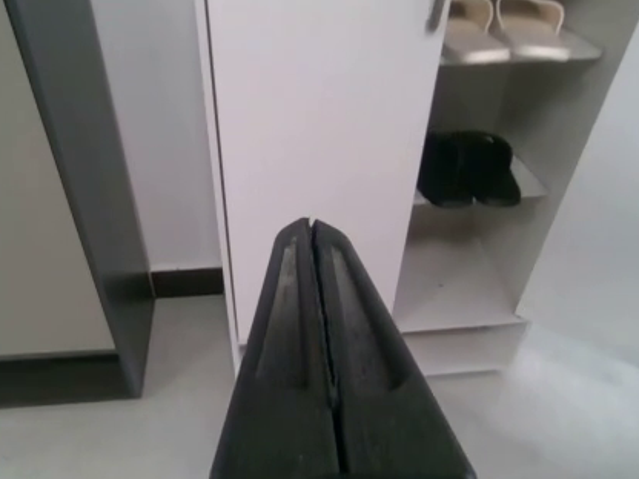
Can you tell how far pixel (33, 294) is from the camera?
A) 87.8 cm
B) 127.8 cm
C) 60.4 cm
C
i need the depth for pixel (17, 290)
A) 34.3 cm
B) 19.7 cm
C) 11.3 cm
D) 59.6 cm
D
What's the depth to pixel (132, 94)?
A) 133.0 cm
B) 72.1 cm
C) 245.0 cm
D) 39.1 cm
B
how far is it pixel (17, 290) to pixel (599, 172)
A) 72.3 cm
B) 47.3 cm
C) 20.2 cm
D) 30.9 cm
A
Can you tell if pixel (599, 172) is closer to the camera than pixel (284, 36)?
A) Yes
B) No
B
I need to know which of pixel (307, 80) and pixel (427, 329) is farther from the camera.
A) pixel (427, 329)
B) pixel (307, 80)
A
If you stretched a string from pixel (284, 36) straight to pixel (307, 80), how long would it be?
A) 4.8 cm
B) 8.7 cm
A
